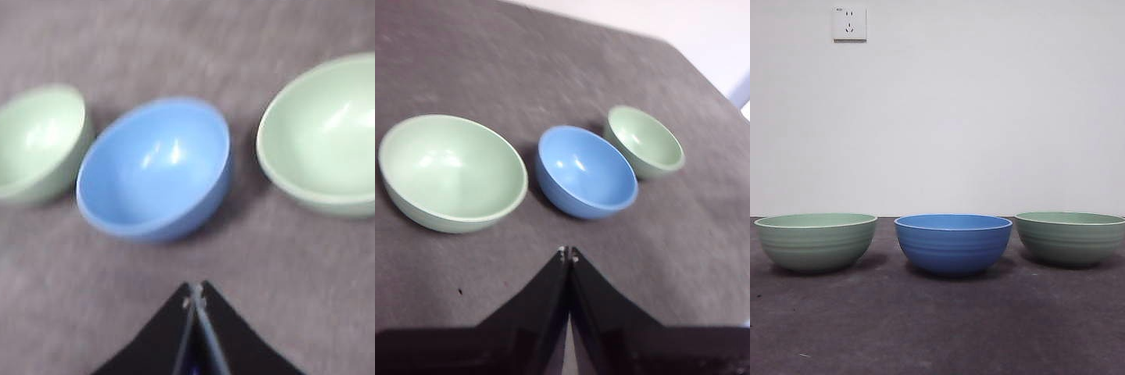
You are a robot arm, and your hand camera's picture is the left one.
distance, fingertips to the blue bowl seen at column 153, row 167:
353 millimetres
